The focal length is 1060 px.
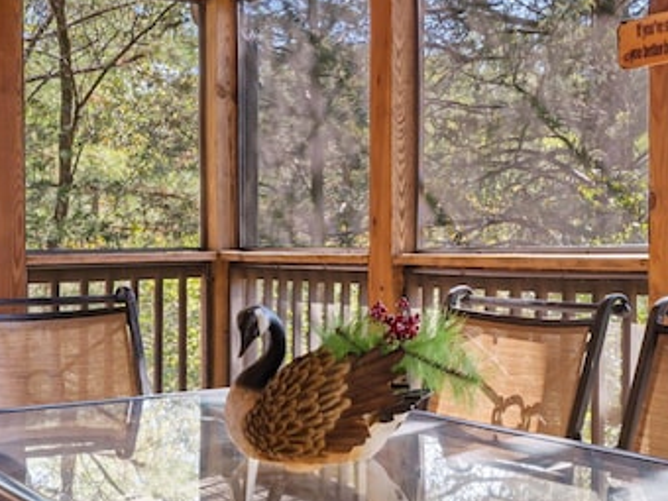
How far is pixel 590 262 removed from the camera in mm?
3225

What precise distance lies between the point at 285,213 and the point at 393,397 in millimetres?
3157

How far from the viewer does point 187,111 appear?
5065 millimetres

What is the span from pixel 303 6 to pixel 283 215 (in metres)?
0.94

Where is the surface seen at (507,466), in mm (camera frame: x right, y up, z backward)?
(306, -380, -1857)

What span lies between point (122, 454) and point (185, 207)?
3.19 metres

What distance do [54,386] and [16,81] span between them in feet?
6.61

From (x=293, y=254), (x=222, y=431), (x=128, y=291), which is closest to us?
(x=222, y=431)

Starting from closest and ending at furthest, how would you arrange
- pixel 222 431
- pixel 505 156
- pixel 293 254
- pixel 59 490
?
pixel 59 490
pixel 222 431
pixel 505 156
pixel 293 254

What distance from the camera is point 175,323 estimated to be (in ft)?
16.6

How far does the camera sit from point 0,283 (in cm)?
448

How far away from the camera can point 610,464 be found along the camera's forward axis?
1842 mm

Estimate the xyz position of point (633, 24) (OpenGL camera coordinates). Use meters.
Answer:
(0.87, 0.66, -3.05)

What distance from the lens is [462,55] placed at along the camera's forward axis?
3.82 metres

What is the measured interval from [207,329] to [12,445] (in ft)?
10.2

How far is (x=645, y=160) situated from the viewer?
3.14m

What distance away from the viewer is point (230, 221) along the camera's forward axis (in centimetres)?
511

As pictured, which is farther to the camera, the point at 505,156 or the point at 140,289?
the point at 140,289

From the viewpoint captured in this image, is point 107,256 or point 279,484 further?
point 107,256

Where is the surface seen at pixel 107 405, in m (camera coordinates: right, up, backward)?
(-0.54, -0.37, -2.54)

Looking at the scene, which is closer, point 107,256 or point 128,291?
point 128,291

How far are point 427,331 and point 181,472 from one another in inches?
19.4

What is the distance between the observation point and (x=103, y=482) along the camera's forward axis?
5.65 ft
